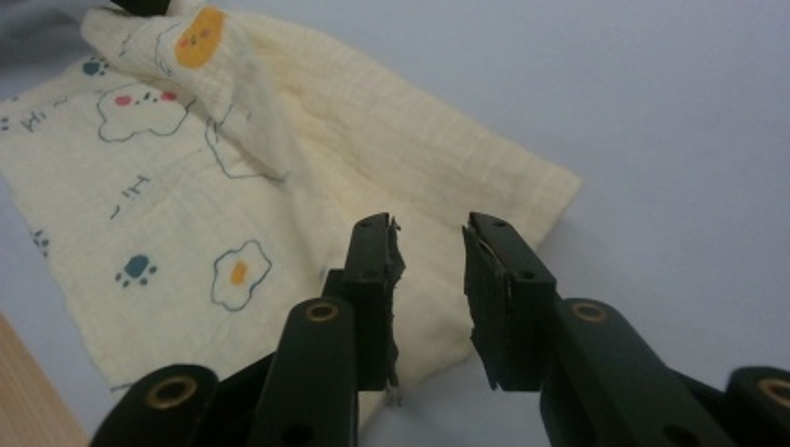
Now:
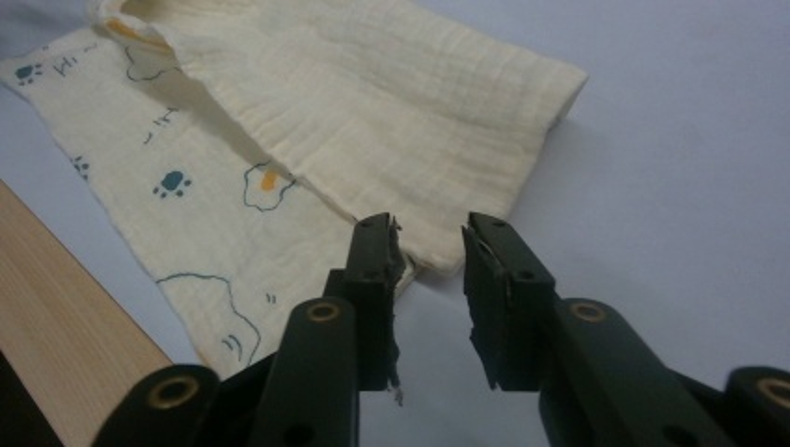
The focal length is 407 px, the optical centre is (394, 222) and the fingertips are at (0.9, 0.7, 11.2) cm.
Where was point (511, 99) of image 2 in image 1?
[499, 210]
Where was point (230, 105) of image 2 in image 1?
[207, 175]
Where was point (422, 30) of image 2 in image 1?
[407, 115]
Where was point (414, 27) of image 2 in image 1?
[400, 110]
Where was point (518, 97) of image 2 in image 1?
[507, 209]
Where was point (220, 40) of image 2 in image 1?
[202, 98]
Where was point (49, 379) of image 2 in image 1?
out of view
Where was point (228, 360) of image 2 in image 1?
out of view
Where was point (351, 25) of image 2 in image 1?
[334, 101]
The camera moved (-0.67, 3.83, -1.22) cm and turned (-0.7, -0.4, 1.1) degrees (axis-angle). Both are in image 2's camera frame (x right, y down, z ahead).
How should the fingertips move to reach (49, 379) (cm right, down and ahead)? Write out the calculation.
Match in image 1: out of view, so can't triangulate
Depth by eye ~ 17.0 cm
Right of the camera ~ -14.6 cm
Down from the camera ~ 6.6 cm
From the fingertips = (right, down, depth) - fingertips = (-14.6, 6.6, 17.0) - (0.9, 0.7, 11.2) = (-15.5, 5.9, 5.8) cm
Between the fingers? no
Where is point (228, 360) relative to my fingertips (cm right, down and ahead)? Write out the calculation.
Match in image 1: out of view, so can't triangulate
Depth by eye ~ 13.6 cm
Right of the camera = (x - centre x) * depth / focal length = (228 - 394) * 13.6 / 407 = -5.5 cm
Down from the camera = (y - centre y) * depth / focal length = (360 - 222) * 13.6 / 407 = 4.6 cm
From the fingertips = (right, down, depth) - fingertips = (-5.5, 4.6, 13.6) - (0.9, 0.7, 11.2) = (-6.4, 3.9, 2.4) cm
Between the fingers? no
